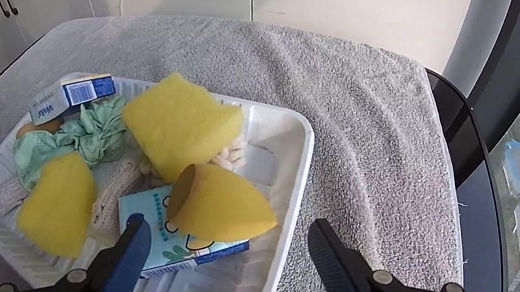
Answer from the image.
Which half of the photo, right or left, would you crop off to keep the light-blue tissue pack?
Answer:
right
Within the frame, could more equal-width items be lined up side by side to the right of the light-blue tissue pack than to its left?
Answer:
yes
